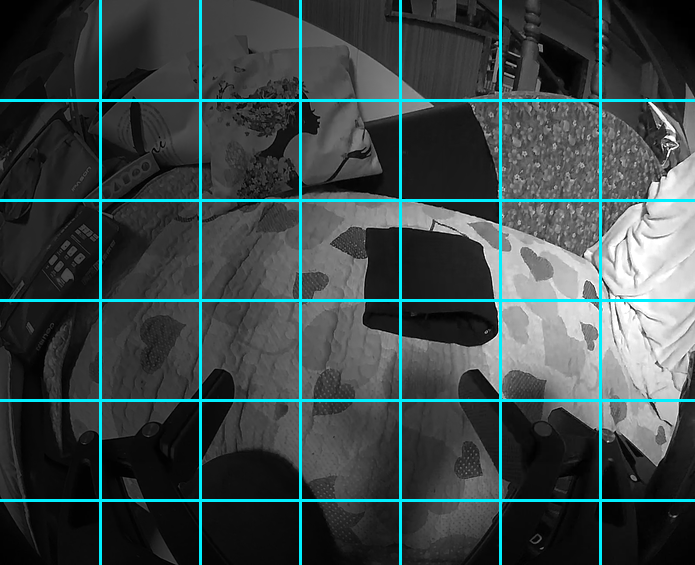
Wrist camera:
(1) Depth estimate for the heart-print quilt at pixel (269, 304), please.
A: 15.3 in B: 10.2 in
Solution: A
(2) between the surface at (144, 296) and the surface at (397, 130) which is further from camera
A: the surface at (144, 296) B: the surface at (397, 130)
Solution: B
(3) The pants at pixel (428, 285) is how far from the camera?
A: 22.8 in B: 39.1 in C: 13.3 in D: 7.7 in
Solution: C
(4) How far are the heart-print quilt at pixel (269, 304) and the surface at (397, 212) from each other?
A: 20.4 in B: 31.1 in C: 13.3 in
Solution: C
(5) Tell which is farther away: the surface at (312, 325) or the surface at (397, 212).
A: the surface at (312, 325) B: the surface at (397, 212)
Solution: B
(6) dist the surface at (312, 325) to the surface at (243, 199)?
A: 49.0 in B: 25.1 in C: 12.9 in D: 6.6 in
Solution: C
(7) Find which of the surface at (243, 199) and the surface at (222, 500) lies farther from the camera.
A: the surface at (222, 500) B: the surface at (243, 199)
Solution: B
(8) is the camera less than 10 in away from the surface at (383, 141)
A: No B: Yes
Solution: A
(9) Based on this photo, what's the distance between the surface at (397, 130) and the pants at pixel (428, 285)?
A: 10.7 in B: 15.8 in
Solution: B
